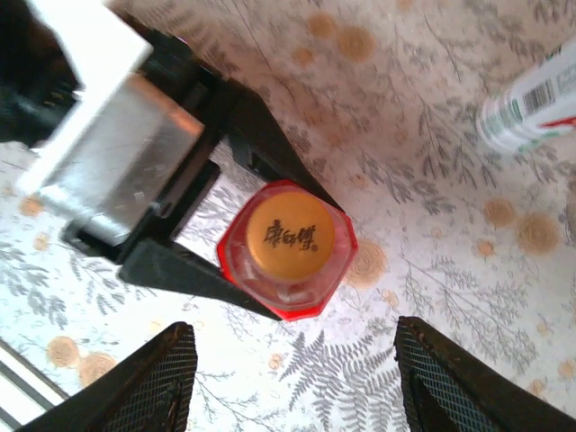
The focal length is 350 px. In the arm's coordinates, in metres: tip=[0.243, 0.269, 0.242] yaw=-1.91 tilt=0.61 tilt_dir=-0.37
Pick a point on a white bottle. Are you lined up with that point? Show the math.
White bottle: pixel (531, 112)
Where the gripper would land if lowered straight down: (293, 310)
Gap right in the picture ≈ 0.188 m
Gap up in the picture ≈ 0.134 m
Picture right, in the arm's axes = (cos(yaw), sin(yaw)) = (cos(-1.91), sin(-1.91)) = (-0.333, -0.943)
Picture up, in the arm's axes = (-sin(yaw), cos(yaw)) = (0.943, -0.333)
Move = gap right × picture right + gap up × picture up = 0.188 × (-0.333, -0.943) + 0.134 × (0.943, -0.333) = (0.064, -0.222) m
Goal = tip + move = (0.243, 0.269) + (0.064, -0.222) = (0.307, 0.047) m
Length of the move = √(0.064² + (-0.222)²) = 0.231 m
Lined up (within 0.02 m)? 0.231 ≥ 0.02, so no
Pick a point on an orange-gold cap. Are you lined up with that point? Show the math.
Orange-gold cap: pixel (291, 234)
Where the gripper would land if lowered straight down: (293, 310)
Gap right in the picture ≈ -0.001 m
Gap up in the picture ≈ 0.029 m
Picture right, in the arm's axes = (cos(yaw), sin(yaw)) = (cos(-1.91), sin(-1.91)) = (-0.333, -0.943)
Picture up, in the arm's axes = (-sin(yaw), cos(yaw)) = (0.943, -0.333)
Move = gap right × picture right + gap up × picture up = -0.001 × (-0.333, -0.943) + 0.029 × (0.943, -0.333) = (0.028, -0.009) m
Goal = tip + move = (0.243, 0.269) + (0.028, -0.009) = (0.271, 0.260) m
Length of the move = √(0.028² + (-0.009)²) = 0.029 m
Lined up (within 0.02 m)? 0.029 ≥ 0.02, so no
